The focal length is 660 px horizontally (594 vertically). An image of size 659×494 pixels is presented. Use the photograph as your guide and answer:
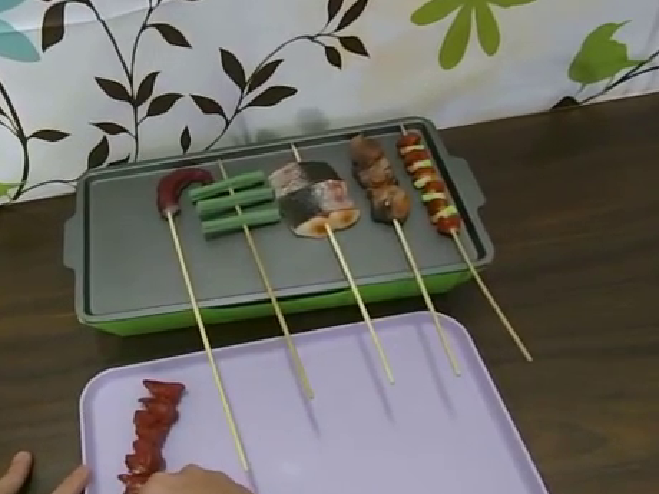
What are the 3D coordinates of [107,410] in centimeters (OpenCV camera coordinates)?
(-16.8, 14.1, 48.1)

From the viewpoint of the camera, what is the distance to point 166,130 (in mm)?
580

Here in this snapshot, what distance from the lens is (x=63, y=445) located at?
474 mm

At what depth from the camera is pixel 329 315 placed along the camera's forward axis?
1.744 feet

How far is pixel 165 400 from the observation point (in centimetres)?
48.2

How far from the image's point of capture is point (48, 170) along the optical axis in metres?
0.578

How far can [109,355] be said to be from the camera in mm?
524

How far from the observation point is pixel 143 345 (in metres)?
0.527

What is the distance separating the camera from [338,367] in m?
0.523

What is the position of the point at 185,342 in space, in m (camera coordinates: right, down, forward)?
(-0.118, 0.088, 0.531)

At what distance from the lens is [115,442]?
1.538ft

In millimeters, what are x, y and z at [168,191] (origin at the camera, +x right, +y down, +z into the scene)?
(-134, -51, 534)
